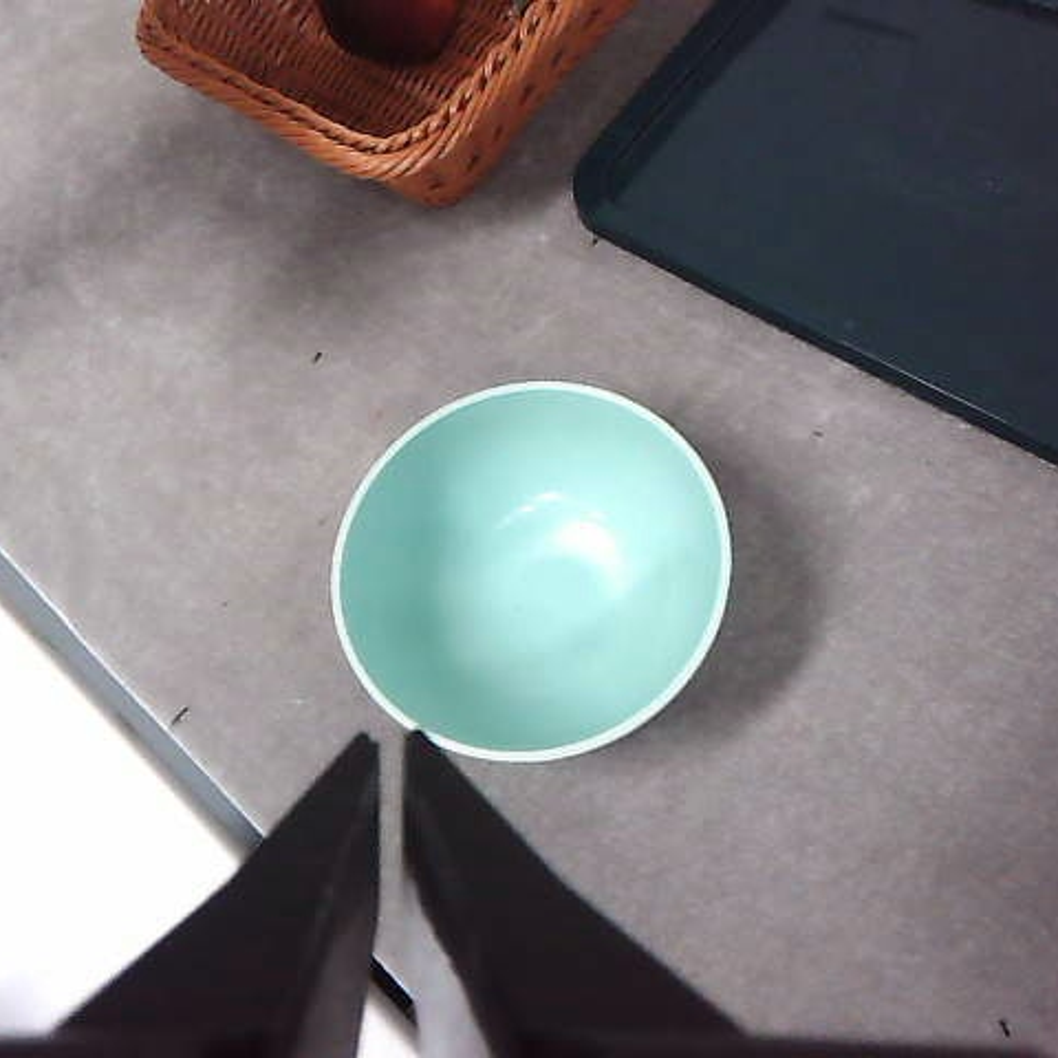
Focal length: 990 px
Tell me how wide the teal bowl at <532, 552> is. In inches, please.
4.9 inches.
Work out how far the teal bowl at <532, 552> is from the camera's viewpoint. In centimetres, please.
35.3 centimetres.
